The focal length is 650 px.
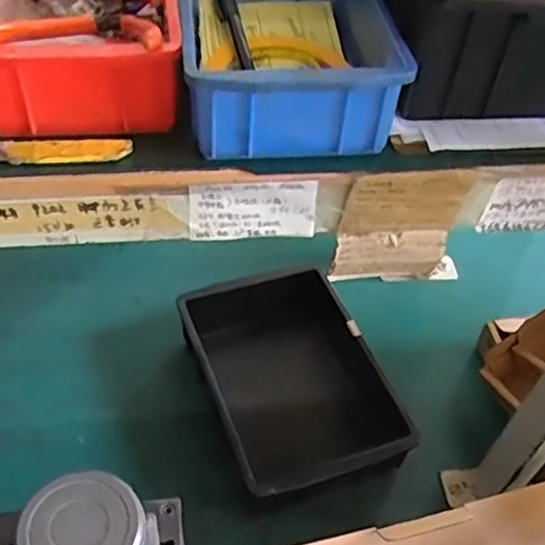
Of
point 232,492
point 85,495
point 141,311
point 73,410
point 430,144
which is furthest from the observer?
point 141,311

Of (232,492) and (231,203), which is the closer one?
(231,203)

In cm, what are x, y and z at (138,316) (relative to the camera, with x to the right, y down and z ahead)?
(-18.6, 6.2, 89.1)

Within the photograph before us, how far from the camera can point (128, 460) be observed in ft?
2.44

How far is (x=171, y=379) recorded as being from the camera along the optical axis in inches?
32.65

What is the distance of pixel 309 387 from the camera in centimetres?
80.0

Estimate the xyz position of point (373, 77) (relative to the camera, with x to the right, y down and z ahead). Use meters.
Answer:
(0.057, -0.110, 0.385)

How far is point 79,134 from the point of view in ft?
1.39

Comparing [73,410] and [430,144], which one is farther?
[73,410]

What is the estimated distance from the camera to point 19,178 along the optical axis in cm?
40.0

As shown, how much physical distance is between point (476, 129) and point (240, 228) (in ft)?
0.55

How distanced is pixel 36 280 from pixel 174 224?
0.58 m

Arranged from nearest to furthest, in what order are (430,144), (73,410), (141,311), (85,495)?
(85,495)
(430,144)
(73,410)
(141,311)

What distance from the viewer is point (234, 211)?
43.6 cm

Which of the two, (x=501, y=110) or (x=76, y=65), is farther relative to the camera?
(x=501, y=110)

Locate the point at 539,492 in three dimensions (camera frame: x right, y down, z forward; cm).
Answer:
(26.0, 21.4, 61.5)

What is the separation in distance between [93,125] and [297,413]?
0.46m

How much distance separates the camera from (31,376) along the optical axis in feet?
2.80

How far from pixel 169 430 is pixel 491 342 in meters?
0.45

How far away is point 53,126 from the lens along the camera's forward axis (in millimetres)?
417

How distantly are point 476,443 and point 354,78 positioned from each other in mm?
571

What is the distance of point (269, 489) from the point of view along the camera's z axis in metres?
0.64

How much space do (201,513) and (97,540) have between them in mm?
344
